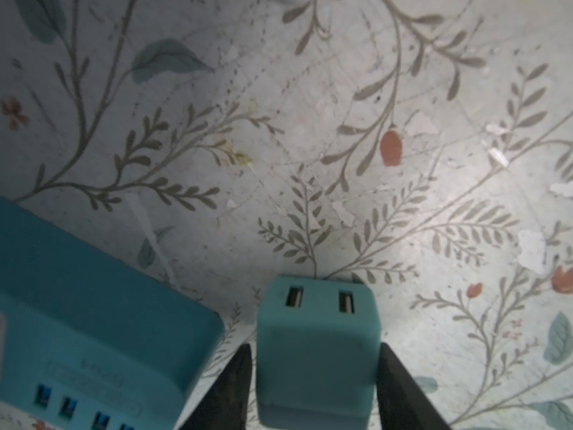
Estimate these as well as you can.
Depth estimate for the small teal plastic cube plug at pixel [314, 363], please.
A) 0.132 m B) 0.080 m
B
What distance is there between the desk at pixel [457, 147] and the small teal plastic cube plug at pixel [314, 363]?
A) 0.080 m B) 0.150 m C) 0.022 m D) 0.042 m
A
Which object, the blue plastic socket box at pixel [71, 301] or the spot at pixel [534, 107], has more distance to the camera?
A) the blue plastic socket box at pixel [71, 301] B) the spot at pixel [534, 107]
A
Range to the desk at pixel [457, 147]?
A) 0.020 m B) 0.011 m C) 0.075 m D) 0.039 m
C
Which is the more faraway one, the spot at pixel [119, 163] or the spot at pixel [406, 120]?
A) the spot at pixel [406, 120] B) the spot at pixel [119, 163]
B
